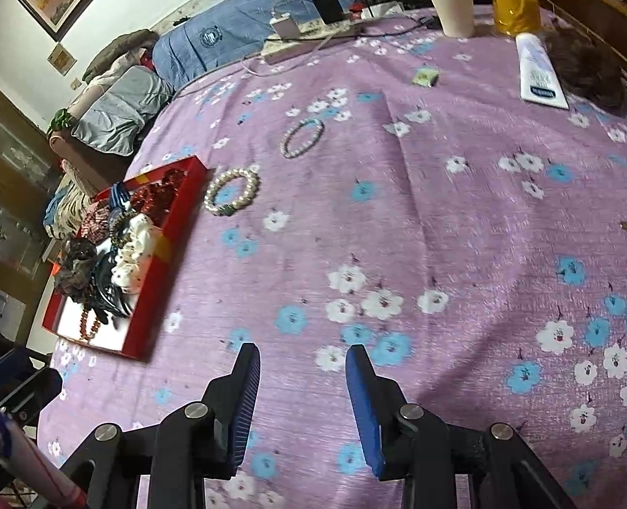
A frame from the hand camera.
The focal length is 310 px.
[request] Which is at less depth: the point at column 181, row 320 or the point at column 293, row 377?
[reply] the point at column 293, row 377
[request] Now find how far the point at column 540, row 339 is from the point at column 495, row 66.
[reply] 0.34 m
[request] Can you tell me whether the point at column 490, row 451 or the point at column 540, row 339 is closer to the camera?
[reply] the point at column 490, row 451
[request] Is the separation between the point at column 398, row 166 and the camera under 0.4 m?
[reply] yes
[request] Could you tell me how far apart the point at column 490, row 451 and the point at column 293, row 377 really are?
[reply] 0.16 m
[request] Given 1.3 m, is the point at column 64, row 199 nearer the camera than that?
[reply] no
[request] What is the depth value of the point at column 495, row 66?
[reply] 0.29 m
